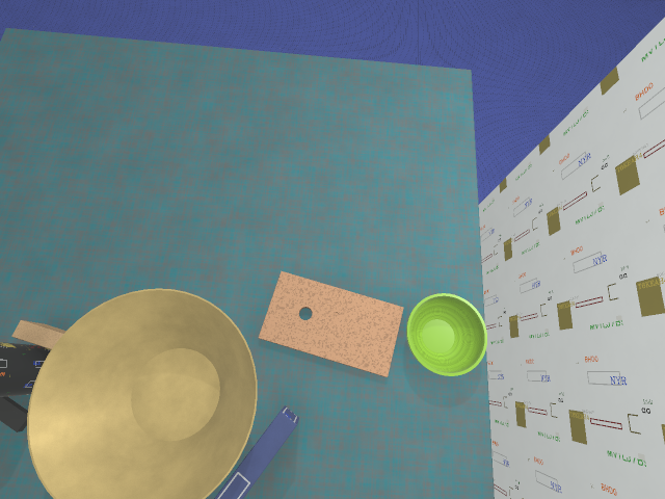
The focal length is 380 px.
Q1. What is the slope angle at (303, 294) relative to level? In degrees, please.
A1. 0

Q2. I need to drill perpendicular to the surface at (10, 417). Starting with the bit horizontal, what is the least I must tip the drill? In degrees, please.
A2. 90

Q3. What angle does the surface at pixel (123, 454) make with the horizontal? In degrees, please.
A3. 57

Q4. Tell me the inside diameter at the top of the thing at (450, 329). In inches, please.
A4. 4

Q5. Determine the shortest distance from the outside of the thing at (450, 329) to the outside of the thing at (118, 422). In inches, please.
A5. 9

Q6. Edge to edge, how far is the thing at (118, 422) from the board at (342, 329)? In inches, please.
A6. 2

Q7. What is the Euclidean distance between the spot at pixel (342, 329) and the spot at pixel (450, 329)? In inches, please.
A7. 7

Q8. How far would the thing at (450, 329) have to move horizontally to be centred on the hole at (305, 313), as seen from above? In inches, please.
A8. 8

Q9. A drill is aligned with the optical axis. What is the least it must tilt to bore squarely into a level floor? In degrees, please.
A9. 18

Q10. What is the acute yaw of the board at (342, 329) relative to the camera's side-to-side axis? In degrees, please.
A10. 16

